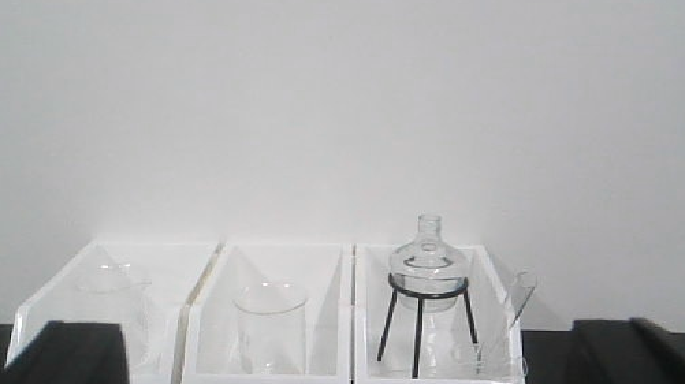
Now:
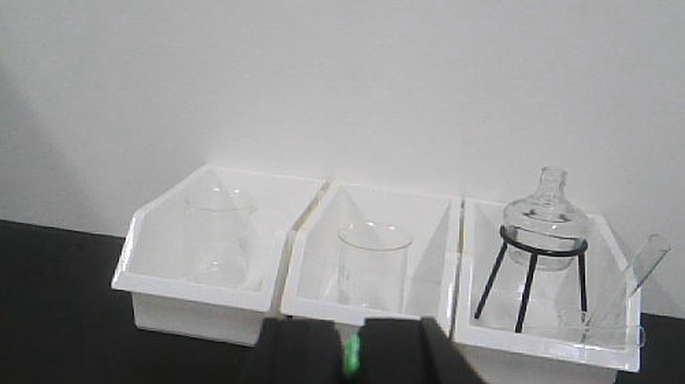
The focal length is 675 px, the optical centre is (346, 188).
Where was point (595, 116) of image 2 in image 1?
[465, 155]
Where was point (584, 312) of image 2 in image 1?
[475, 344]
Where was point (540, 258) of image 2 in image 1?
[427, 302]
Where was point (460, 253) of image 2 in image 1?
[353, 306]
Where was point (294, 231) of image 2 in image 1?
[188, 306]
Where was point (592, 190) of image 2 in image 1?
[471, 223]
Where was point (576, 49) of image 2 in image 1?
[440, 96]
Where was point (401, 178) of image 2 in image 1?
[292, 231]
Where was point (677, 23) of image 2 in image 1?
[526, 65]
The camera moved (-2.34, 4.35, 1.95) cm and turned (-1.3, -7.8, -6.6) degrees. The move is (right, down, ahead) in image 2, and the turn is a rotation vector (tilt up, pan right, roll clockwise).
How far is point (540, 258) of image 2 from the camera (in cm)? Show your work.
In image 1: (427, 302)
Lens distortion: small
With the camera's turn undone = (427, 302) rotated by (1.3, 7.8, 6.6) degrees = (508, 303)
Disparity in y = 303 - 258 = 45 px
Pixels from centre = 303 - 188 = 115 px
Depth = (focal length * move down - pixels from centre * move ahead) / disparity = (675 * 4.35 - 115 * 1.95) / 45 = (2936.25 - 224.25) / 45 = 2712 / 45 = 60.3 cm
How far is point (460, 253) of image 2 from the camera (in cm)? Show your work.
In image 1: (353, 306)
Lens distortion: small
With the camera's turn undone = (353, 306) rotated by (1.3, 7.8, 6.6) degrees = (432, 297)
Disparity in y = 297 - 253 = 44 px
Pixels from centre = 297 - 188 = 109 px
Depth = (focal length * move down - pixels from centre * move ahead) / disparity = (675 * 4.35 - 109 * 1.95) / 44 = (2936.25 - 212.55) / 44 = 2723.7 / 44 = 61.9 cm
